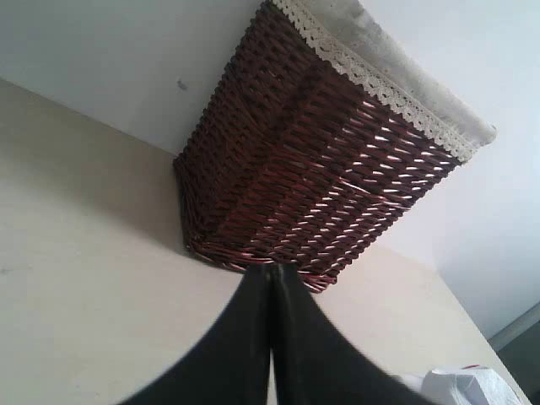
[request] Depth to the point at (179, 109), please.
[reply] About 694 millimeters from the camera.
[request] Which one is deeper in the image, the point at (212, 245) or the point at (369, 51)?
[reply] The point at (212, 245) is deeper.
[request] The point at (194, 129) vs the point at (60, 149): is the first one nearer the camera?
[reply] No
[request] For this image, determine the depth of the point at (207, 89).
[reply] That's 683 millimeters.
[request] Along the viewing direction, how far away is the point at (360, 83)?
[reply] Its depth is about 444 millimeters.
